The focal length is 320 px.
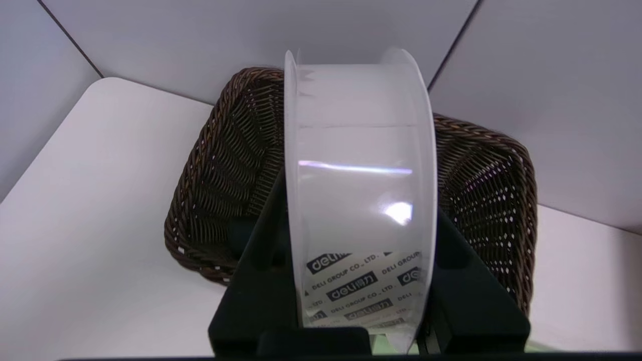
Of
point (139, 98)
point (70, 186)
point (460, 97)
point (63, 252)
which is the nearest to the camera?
point (460, 97)

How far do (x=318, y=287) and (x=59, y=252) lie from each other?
38.4 cm

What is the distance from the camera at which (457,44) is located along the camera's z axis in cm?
24.5

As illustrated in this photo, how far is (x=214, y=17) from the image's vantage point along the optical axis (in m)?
0.291

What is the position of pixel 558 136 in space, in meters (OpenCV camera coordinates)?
(0.218, -0.042, 0.293)

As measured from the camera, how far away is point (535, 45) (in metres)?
0.226

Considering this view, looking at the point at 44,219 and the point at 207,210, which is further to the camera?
the point at 44,219

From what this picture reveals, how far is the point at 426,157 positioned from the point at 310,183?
0.093ft

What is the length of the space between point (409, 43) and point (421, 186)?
0.218 metres

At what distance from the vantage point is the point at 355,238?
0.074 metres

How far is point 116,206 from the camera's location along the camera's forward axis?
36.3 centimetres

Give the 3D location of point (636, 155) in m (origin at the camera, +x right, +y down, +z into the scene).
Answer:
(0.281, -0.024, 0.286)

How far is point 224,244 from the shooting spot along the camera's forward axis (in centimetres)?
30.8

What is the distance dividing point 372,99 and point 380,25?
19.3 cm

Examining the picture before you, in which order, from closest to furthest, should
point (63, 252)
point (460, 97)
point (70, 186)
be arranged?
point (460, 97) → point (63, 252) → point (70, 186)

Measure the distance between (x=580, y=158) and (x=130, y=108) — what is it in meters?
0.515

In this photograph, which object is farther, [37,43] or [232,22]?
[37,43]

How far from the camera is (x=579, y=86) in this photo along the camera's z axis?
0.800ft

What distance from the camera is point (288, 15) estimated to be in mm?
267

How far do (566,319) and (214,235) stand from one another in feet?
1.247

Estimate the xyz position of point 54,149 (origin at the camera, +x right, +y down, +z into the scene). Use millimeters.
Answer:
(-321, -40, 386)

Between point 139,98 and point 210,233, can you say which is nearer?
point 210,233

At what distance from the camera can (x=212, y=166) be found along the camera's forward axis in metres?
0.294
